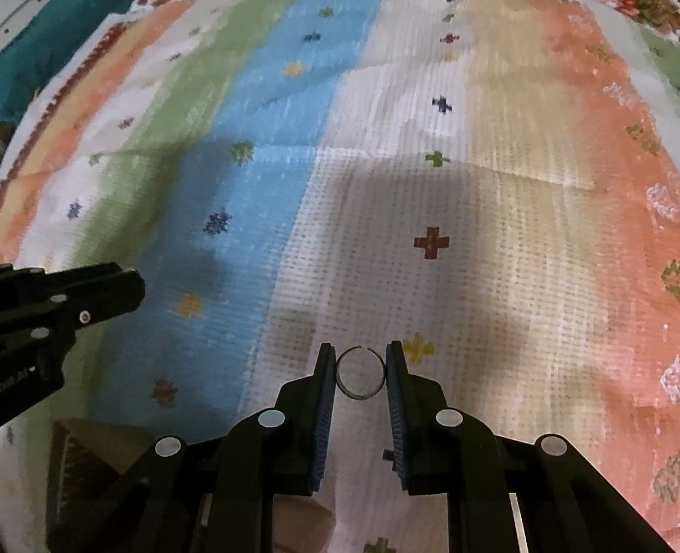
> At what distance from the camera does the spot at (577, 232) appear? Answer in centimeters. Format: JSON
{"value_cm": 17.3}
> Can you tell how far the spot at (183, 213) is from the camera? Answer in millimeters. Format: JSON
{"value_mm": 230}
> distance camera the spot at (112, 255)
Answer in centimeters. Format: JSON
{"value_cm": 22.7}
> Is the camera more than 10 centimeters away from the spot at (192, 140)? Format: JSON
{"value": true}
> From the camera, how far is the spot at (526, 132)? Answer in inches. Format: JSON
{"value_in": 8.1}
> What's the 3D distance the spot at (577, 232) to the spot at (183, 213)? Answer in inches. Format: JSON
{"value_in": 10.6}
